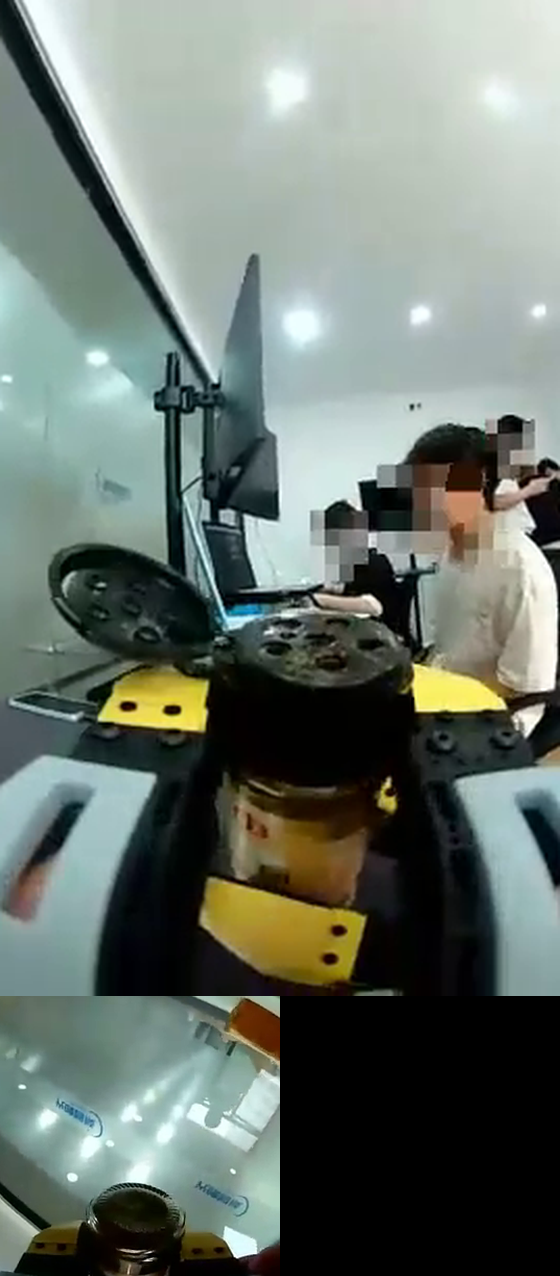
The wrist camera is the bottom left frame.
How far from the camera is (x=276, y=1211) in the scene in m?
0.727

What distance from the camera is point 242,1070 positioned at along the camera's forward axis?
598 mm

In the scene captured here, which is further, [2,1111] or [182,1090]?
[2,1111]

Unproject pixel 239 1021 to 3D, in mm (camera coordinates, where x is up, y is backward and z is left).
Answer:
(94, -154, -86)

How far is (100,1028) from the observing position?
70.2 cm

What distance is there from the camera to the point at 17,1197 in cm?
140.3

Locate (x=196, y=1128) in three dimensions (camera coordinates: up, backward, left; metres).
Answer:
(0.025, -0.725, -0.188)

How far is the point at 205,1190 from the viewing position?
807 millimetres

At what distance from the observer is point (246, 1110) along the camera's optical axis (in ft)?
2.103

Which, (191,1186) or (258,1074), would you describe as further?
(191,1186)

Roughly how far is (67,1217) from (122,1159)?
64.0 centimetres

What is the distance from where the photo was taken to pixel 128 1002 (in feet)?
2.074

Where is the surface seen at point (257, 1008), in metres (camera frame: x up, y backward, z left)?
(0.105, -0.143, -0.101)

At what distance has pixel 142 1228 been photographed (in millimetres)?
82

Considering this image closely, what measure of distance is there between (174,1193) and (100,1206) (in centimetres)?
81.3

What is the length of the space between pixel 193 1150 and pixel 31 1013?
88.5 centimetres

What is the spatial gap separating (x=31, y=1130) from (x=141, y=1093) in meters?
0.644

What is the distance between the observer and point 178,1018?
1.975 feet

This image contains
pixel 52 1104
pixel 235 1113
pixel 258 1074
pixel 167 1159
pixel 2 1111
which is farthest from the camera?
pixel 2 1111

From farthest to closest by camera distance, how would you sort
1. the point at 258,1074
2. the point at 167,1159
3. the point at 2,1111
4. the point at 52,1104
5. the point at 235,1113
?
1. the point at 2,1111
2. the point at 52,1104
3. the point at 167,1159
4. the point at 235,1113
5. the point at 258,1074

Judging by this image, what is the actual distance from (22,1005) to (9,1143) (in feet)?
2.651

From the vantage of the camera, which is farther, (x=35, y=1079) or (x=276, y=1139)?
(x=35, y=1079)

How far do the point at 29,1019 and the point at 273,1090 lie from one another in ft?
3.277
